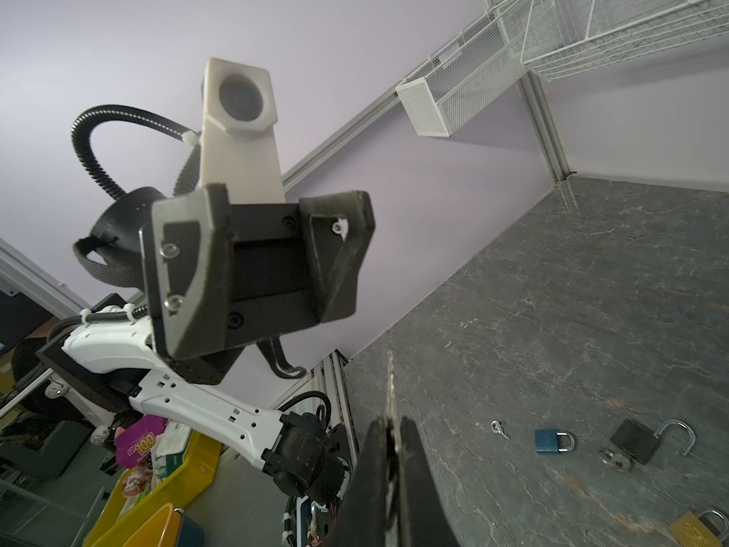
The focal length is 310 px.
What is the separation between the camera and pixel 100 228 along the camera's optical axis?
0.212m

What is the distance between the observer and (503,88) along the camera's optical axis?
1.689 feet

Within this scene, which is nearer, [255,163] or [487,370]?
[255,163]

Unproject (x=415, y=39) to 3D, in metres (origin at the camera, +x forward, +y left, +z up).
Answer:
(0.605, -0.106, 0.447)

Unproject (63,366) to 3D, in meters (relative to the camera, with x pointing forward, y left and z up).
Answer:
(0.380, 0.338, -0.097)

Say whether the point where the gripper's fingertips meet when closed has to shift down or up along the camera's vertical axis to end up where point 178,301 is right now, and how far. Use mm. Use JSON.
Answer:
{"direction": "up", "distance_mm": 37}

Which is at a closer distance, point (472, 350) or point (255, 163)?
point (255, 163)

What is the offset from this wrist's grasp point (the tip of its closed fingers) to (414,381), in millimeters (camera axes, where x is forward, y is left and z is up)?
(476, -90, -140)

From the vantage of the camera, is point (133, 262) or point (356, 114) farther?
point (356, 114)

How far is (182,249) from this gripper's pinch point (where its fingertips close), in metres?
0.111

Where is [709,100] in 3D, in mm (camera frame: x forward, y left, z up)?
(408, -515, 241)

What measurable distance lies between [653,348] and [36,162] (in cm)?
98.0

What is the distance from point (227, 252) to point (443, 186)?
675 mm

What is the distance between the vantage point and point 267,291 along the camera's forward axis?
166 millimetres

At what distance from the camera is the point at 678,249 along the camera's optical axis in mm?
415

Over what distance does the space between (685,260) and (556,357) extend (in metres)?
0.223

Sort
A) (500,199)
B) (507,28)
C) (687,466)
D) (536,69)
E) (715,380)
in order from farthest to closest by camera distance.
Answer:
(500,199) → (507,28) → (536,69) → (715,380) → (687,466)

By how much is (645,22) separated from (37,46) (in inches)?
33.38

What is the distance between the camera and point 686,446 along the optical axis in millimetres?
281

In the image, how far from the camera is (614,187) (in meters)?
0.583

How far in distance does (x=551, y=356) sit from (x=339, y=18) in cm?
66.6

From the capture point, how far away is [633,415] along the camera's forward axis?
1.074ft

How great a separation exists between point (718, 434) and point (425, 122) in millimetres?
559

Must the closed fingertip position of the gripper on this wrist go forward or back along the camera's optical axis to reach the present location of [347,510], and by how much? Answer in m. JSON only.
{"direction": "back", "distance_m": 0.031}

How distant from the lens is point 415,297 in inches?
30.75

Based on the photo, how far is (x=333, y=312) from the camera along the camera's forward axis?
0.528ft

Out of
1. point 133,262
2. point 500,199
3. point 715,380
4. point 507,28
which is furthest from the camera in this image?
point 500,199
